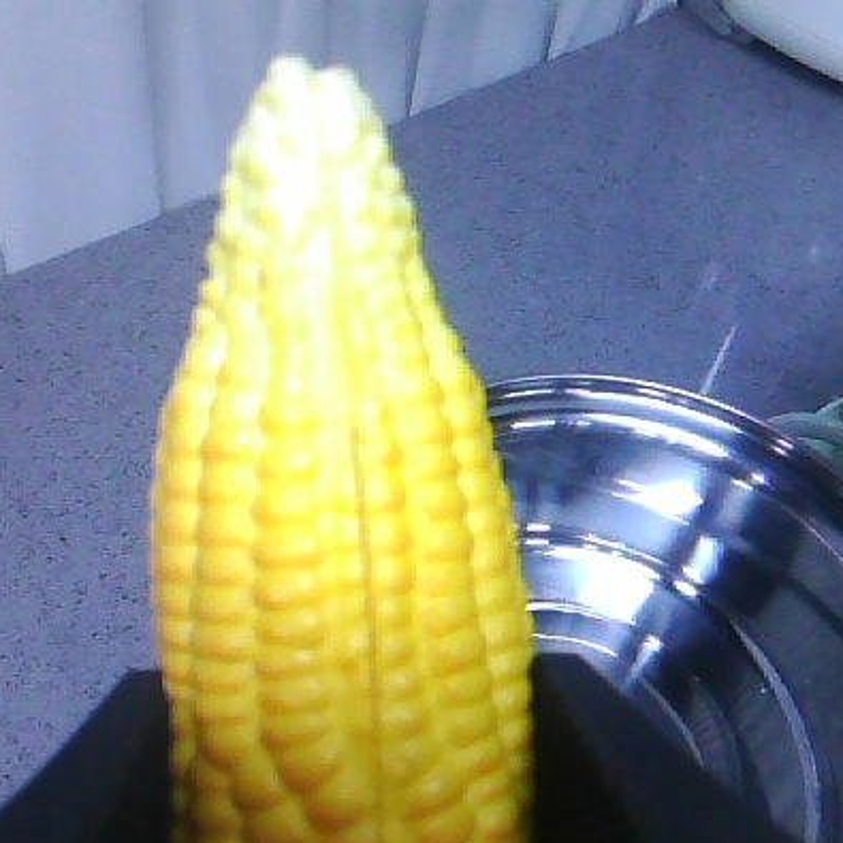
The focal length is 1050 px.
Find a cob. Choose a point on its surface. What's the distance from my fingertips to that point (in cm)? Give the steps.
Where the fingertips would meet: at (350, 728), depth ~ 12.0 cm
Cob: at (340, 598), depth ~ 9.7 cm
Forward = object depth - fingertip depth = 9.7 - 12.0 = -2.3 cm
Right of the fingertips ~ -0.1 cm
Down from the fingertips ~ -1.8 cm
Straight-line distance = sqrt(forward**2 + right**2 + down**2) = sqrt((-2.3)**2 + (-0.1)**2 + (-1.8)**2) = 2.9 cm
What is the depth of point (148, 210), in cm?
64.1
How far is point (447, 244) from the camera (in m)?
0.649
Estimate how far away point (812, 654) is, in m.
0.386
